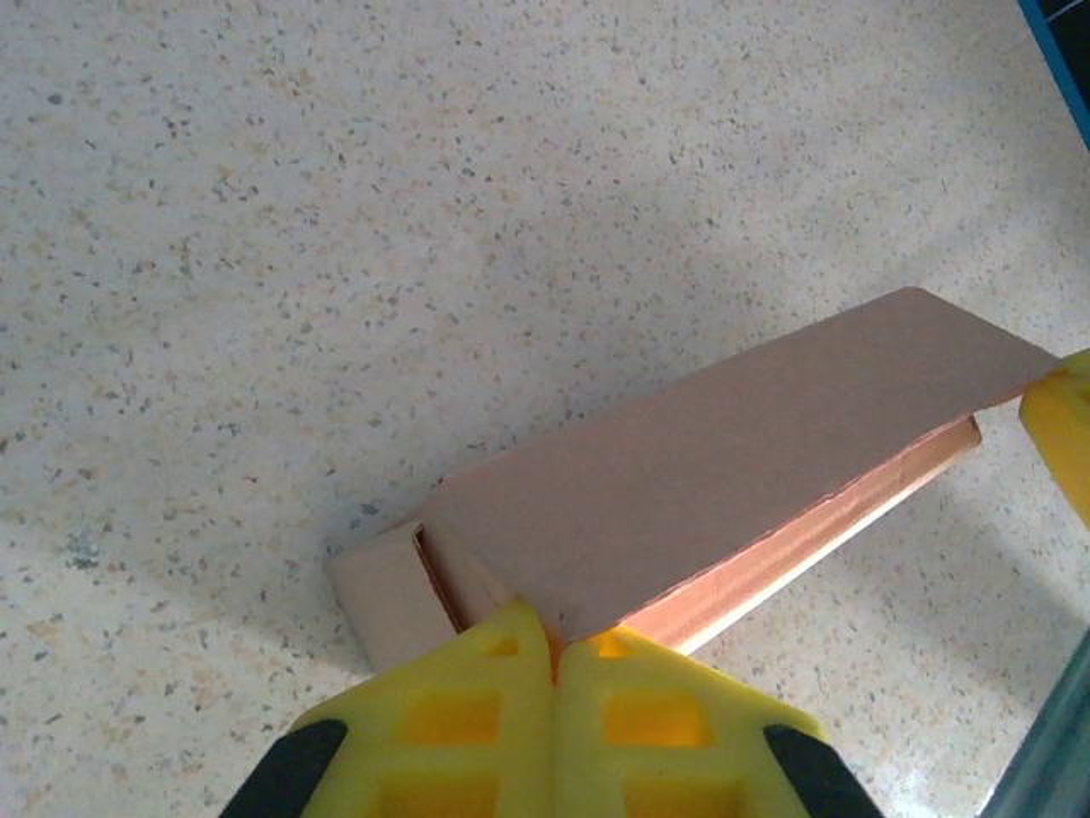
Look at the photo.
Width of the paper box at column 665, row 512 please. 4.5 centimeters.
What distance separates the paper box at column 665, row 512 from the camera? 11.0 centimeters.
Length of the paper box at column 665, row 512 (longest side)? 18.7 centimeters.
